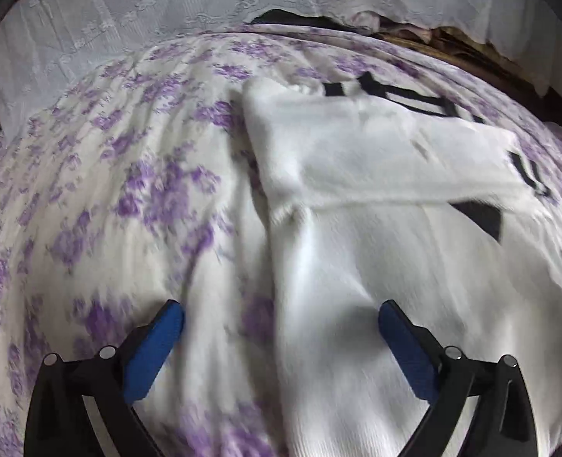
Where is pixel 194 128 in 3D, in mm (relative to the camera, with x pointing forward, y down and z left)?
(166, -79, 68)

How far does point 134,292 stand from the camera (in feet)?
0.329

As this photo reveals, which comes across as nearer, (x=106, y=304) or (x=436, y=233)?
(x=106, y=304)

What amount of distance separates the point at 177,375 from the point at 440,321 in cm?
13.1

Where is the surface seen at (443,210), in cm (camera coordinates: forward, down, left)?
(13.4, -1.4, -11.2)

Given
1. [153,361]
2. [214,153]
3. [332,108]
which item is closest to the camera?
[153,361]

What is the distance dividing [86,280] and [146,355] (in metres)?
0.075

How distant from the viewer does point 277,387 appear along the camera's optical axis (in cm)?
9.1

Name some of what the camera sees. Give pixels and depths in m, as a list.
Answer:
- purple-flowered bedsheet [111,216]: 0.124 m
- white knit garment [381,254]: 0.118 m

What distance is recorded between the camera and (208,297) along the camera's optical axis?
105 millimetres

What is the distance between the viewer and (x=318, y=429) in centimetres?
7.1

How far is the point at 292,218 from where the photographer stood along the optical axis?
0.127 m

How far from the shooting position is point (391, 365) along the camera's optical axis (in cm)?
8.8

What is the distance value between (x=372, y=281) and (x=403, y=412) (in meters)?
0.070

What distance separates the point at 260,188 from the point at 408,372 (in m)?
0.130

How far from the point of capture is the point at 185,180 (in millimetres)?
138

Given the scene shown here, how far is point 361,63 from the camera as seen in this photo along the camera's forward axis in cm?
26.4

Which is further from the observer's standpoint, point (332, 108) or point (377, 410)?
point (332, 108)
